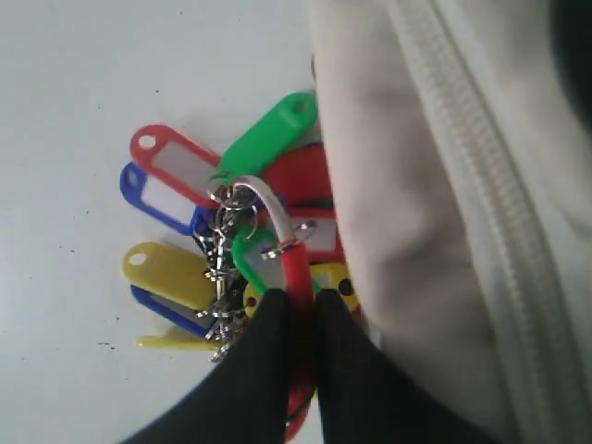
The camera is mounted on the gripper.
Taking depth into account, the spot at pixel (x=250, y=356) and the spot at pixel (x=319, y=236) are 3.4 inches apart.
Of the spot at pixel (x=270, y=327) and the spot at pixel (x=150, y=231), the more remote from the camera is the spot at pixel (x=150, y=231).
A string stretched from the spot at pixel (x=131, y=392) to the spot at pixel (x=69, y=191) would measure 4.1 inches.
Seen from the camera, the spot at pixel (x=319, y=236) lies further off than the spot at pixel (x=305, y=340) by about 2.5 inches.
